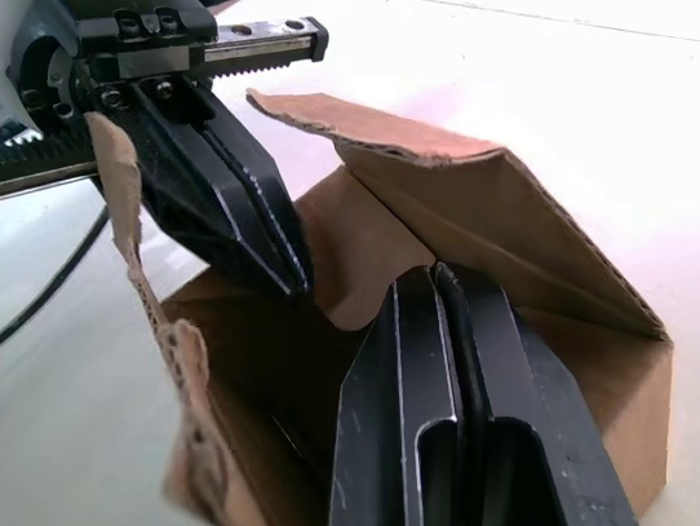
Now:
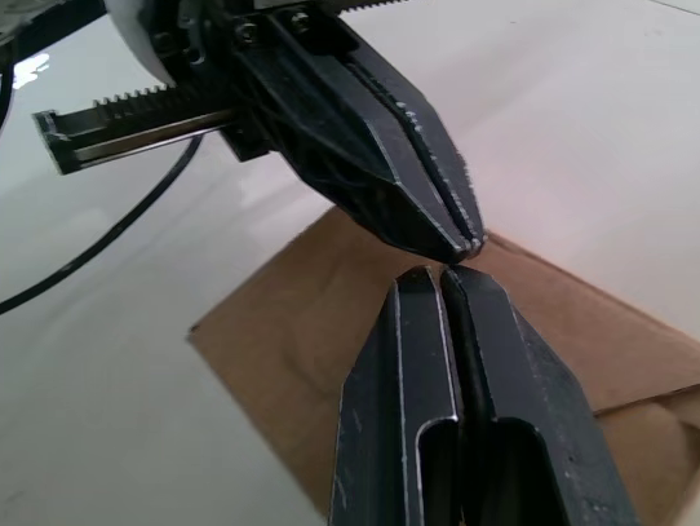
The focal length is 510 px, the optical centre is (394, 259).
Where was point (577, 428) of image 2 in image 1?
on the gripper
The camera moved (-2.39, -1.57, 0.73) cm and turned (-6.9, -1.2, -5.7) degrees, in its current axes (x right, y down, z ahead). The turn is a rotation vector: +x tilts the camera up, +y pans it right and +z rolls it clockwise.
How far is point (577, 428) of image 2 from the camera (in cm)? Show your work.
In image 1: it moves with the camera, so can't triangulate
Depth ≈ 6.3 cm
